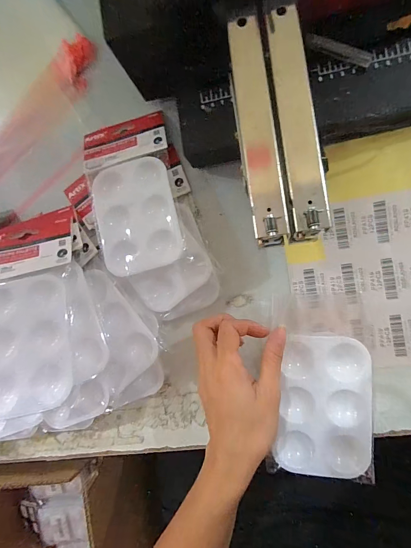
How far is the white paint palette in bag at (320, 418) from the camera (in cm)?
26.0
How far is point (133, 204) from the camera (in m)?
0.306
